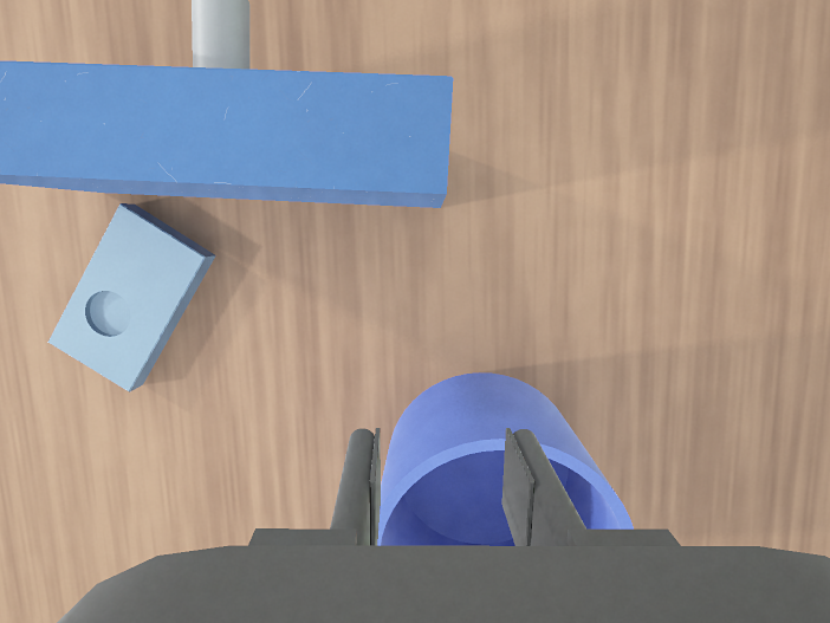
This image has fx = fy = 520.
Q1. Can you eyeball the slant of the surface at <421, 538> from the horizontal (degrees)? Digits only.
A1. 89

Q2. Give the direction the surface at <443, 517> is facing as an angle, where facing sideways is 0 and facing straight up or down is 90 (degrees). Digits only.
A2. 90

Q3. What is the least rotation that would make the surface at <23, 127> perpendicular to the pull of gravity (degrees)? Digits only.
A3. 0

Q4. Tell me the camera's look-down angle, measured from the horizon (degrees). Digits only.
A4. 80

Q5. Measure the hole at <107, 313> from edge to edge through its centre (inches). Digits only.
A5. 0.8

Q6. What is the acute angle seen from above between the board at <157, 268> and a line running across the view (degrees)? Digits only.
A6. 57

